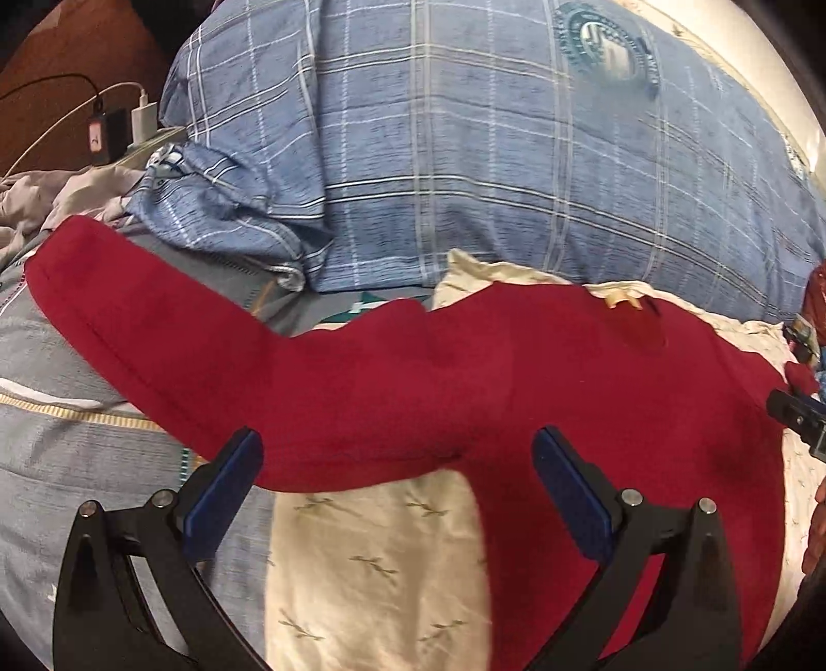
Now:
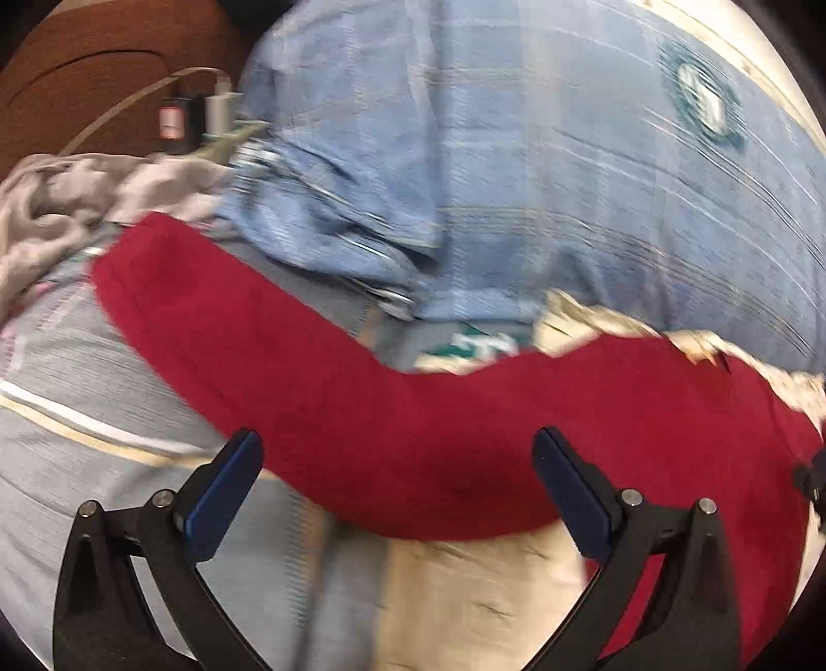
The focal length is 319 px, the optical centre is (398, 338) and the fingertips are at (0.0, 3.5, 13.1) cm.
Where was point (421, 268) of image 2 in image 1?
[313, 242]
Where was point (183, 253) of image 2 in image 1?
[97, 248]
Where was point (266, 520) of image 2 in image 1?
[158, 471]
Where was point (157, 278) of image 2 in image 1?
[76, 271]
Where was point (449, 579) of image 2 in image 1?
[327, 531]
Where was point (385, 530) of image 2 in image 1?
[277, 487]
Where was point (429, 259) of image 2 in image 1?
[321, 233]
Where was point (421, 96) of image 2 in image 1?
[310, 85]
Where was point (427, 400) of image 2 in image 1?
[313, 362]
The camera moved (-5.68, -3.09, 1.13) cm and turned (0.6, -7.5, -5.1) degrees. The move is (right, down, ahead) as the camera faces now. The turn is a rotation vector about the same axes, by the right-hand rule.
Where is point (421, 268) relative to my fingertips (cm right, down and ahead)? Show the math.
In image 1: (313, 242)
Lens distortion: too large to triangulate
Estimated depth ~ 30.0 cm
Right of the camera = (x - centre x) * depth / focal length = (421 - 398) * 30.0 / 319 = 2.2 cm
Down from the camera = (y - centre y) * depth / focal length = (268 - 338) * 30.0 / 319 = -6.6 cm
Offset = (right, down, depth) - fingertips = (2.2, -6.6, 30.0) - (0.0, 3.5, 13.1) = (2.2, -10.1, 16.9) cm
If I closed now, would that point be between the fingertips? no
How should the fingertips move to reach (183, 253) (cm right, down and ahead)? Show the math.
In image 1: (97, 248)
Lens distortion: too large to triangulate
Estimated depth ~ 16.0 cm
Right of the camera ~ -13.4 cm
Down from the camera ~ -5.3 cm
Offset = (right, down, depth) - fingertips = (-13.4, -5.3, 16.0) - (0.0, 3.5, 13.1) = (-13.4, -8.8, 2.9) cm
If I closed now, would that point be between the fingertips? no
